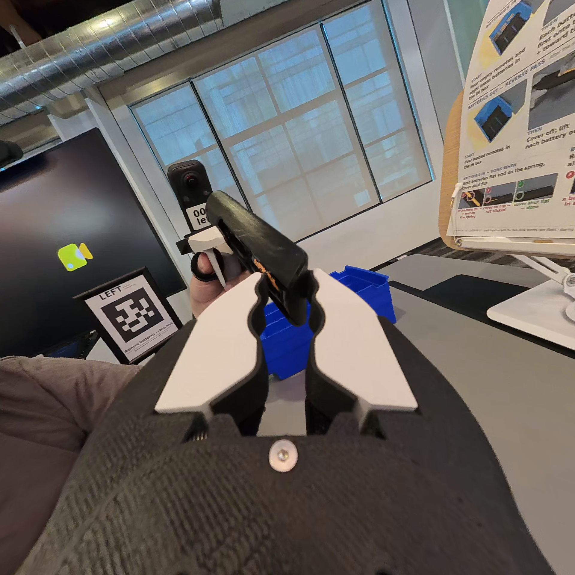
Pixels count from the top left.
Query: please estimate depth for the spot at <498, 439>
Result: 23.6 cm
Query: please estimate depth for the remote at <264, 236>
Result: 14.6 cm
Query: please estimate depth for the framed marker sign at <130, 311>
Result: 90.2 cm
